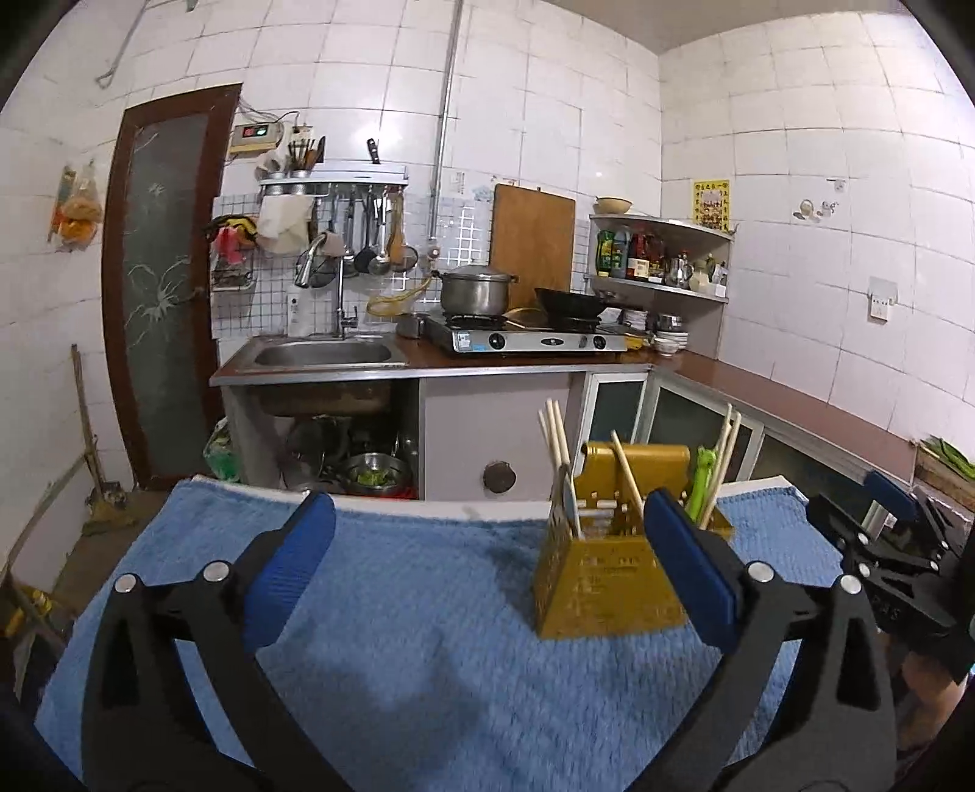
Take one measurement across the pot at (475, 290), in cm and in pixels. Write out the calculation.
Real span ≈ 17.4 cm
Edges: (473, 315), (474, 265)
Span in the image = √((474 - 473)² + (315 - 265)²) = 50 px
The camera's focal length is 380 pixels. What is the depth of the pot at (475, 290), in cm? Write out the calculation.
Distance from the camera = focal length × real span / span in the image = 380 × 17.4 / 50 = 132.2 cm
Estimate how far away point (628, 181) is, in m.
1.748
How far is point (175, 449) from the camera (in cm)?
132.9
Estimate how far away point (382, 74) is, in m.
1.148
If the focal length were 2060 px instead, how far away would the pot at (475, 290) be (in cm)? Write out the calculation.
Distance from the camera = focal length × real span / span in the image = 2060 × 17.4 / 50 = 716.9 cm
